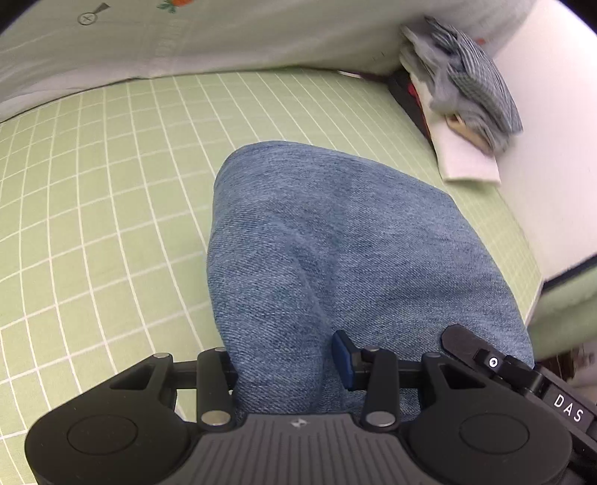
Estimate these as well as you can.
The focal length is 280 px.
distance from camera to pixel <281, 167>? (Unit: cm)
15.8 centimeters
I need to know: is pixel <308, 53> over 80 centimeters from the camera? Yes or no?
No
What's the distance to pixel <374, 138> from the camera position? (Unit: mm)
452 millimeters
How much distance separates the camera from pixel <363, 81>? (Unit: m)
0.568 meters
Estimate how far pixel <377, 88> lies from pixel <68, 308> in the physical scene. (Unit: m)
0.763 meters
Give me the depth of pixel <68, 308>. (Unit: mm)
178 millimeters
